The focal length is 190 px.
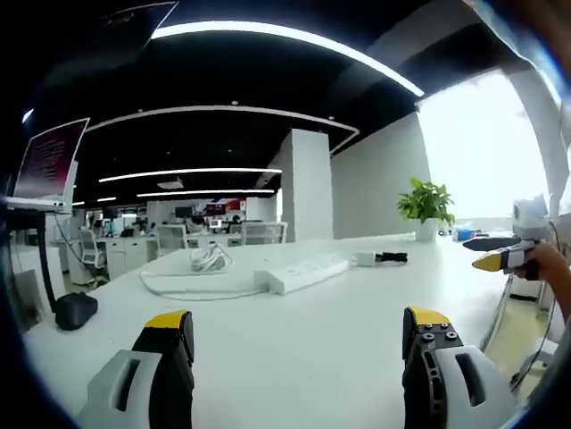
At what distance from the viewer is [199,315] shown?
0.205m

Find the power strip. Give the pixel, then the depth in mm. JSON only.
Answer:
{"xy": [301, 273], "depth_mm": 343}

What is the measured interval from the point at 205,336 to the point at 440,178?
2712mm

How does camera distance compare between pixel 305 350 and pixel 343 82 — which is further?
pixel 343 82

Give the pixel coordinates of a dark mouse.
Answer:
[76, 309]

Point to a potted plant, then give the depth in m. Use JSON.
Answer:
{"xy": [426, 210], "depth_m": 0.841}

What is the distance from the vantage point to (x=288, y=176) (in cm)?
325.5

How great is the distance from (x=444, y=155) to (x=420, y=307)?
2560mm

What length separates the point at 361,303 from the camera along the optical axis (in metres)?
0.239

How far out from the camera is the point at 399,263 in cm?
44.2

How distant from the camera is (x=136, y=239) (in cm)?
190.7

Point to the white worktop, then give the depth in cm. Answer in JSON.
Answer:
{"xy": [295, 349], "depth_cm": 14.7}

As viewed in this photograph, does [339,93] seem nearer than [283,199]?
Yes

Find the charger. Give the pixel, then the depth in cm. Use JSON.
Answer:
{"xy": [364, 260], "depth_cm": 45.4}

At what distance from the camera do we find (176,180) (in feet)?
14.899

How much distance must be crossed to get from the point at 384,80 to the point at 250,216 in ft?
15.041

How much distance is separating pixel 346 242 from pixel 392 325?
2.912 feet

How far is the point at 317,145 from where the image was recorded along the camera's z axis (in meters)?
3.204

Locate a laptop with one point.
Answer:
(49, 161)

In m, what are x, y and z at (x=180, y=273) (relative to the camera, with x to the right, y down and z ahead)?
(-0.290, 0.125, 0.410)

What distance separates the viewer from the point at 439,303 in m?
0.181

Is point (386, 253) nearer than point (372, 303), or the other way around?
point (372, 303)

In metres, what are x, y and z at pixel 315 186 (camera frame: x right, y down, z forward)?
(0.373, -0.665, 3.193)
